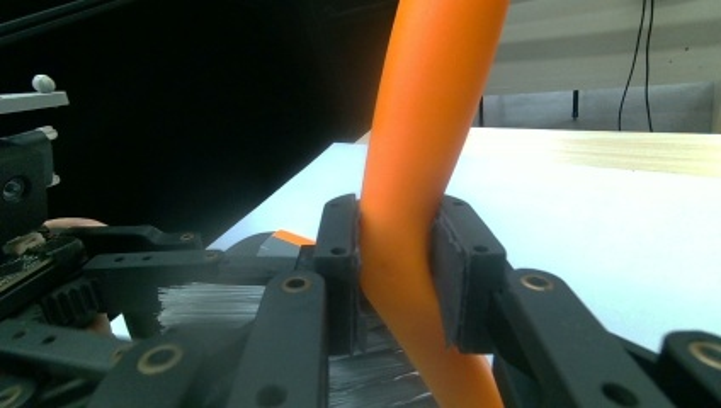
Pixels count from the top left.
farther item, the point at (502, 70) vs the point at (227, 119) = point at (502, 70)
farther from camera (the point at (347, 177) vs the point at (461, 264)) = point at (347, 177)
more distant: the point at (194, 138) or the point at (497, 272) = point at (194, 138)
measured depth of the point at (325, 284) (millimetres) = 76
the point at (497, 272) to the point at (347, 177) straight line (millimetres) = 415
